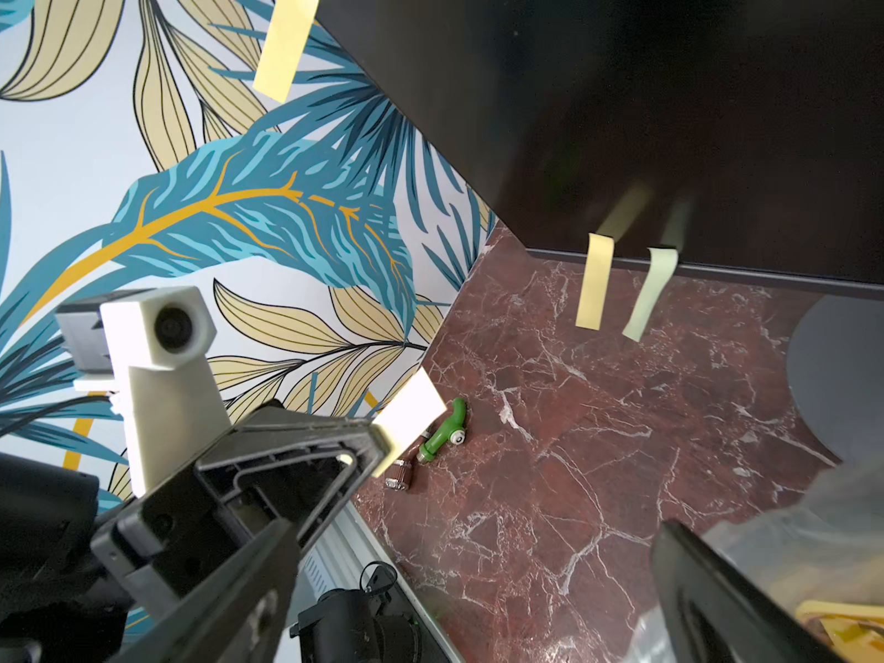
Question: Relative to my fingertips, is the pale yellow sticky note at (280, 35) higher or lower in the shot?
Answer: higher

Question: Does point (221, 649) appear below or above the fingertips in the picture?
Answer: below

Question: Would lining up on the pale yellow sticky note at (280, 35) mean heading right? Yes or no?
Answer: no

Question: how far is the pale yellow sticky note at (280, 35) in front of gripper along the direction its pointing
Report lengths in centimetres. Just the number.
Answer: 20.2

